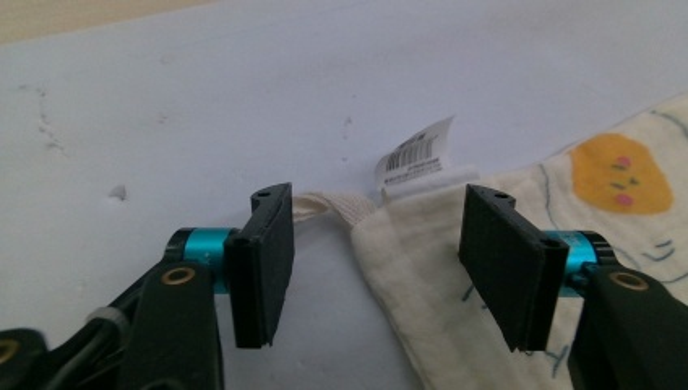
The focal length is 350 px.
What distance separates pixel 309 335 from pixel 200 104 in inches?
3.85

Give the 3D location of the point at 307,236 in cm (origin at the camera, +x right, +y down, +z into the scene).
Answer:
(-1.2, 1.3, 11.5)

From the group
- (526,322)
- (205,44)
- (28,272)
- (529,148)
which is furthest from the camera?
(205,44)

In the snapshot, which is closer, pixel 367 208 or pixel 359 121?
pixel 367 208

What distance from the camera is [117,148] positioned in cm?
12.9

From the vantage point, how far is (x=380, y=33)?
16.5 centimetres

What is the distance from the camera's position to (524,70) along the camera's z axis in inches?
6.14

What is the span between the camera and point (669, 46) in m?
0.168

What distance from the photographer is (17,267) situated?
107mm

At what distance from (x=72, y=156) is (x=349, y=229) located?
104 mm

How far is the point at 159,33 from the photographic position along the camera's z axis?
160 millimetres

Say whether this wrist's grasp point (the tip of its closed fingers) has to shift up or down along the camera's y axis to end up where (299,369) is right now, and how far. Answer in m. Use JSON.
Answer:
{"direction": "down", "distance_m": 0.040}

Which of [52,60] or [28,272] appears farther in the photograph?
[52,60]

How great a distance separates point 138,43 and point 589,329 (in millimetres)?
189

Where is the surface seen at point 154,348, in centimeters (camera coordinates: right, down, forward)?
(-2.7, 2.2, 5.0)

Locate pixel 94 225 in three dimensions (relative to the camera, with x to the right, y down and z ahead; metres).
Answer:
(-0.081, 0.010, 0.114)

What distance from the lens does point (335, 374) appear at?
96 millimetres

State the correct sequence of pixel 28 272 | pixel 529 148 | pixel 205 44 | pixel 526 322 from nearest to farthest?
pixel 526 322 → pixel 28 272 → pixel 529 148 → pixel 205 44

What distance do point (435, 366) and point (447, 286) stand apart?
22 millimetres

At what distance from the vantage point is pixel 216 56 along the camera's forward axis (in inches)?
6.05

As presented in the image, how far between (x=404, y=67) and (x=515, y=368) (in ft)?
0.395

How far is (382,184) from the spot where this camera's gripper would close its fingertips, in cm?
1.1

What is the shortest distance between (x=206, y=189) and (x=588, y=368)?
114mm

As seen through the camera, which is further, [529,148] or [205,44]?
[205,44]

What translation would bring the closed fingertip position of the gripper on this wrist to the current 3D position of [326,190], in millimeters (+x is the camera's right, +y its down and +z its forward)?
(-16, -9, 8)

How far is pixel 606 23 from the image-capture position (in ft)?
0.573

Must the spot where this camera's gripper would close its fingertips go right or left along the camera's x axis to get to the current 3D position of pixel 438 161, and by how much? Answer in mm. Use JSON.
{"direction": "right", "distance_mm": 20}
